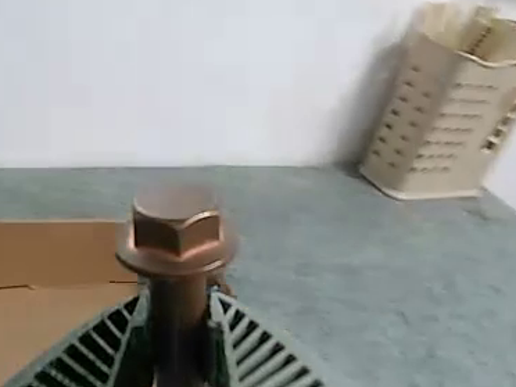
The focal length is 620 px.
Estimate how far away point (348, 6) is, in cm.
59.6
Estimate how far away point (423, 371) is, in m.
0.435
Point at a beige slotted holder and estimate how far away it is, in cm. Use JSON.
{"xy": [452, 99], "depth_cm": 63.5}
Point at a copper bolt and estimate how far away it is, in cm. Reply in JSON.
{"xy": [178, 239], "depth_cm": 10.8}
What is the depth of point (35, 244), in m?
0.381
